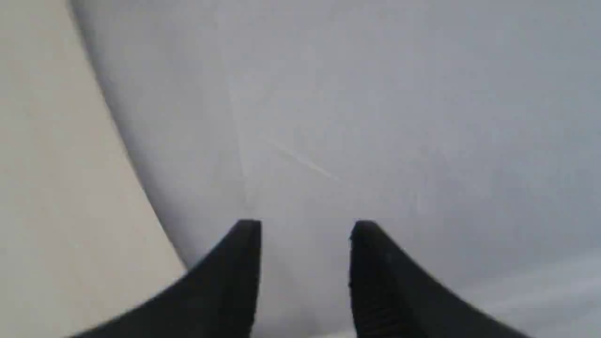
> From the camera's point of view, is the pale grey backdrop at pixel x=376, y=118 more than 40 centimetres away?
Yes
> I want to know how far the spot at x=552, y=122 is from the camera. Give it in cm. Tell me briefly.
56.9 centimetres or so.
> closest to cam between the spot at x=241, y=256 and the spot at x=66, y=260? Answer in a sentence.
It looks like the spot at x=241, y=256 is nearer.
> What's the distance to the spot at x=235, y=260 from the camera position (cm)? Tell me briefly.
9.0 centimetres or so.
> Need the farther of the spot at x=439, y=227 and the spot at x=56, y=109 from the camera. Tell me briefly.
The spot at x=439, y=227, by depth.
> How far does the pale grey backdrop at pixel x=376, y=118 sit from the spot at x=235, y=260 (cm)? Tell me briefly.
approx 52.5 centimetres
> Measure how far the spot at x=66, y=260 and the spot at x=241, y=256 are from each other. Give it in cm. Tell me briefly.
Just about 47.0 centimetres.
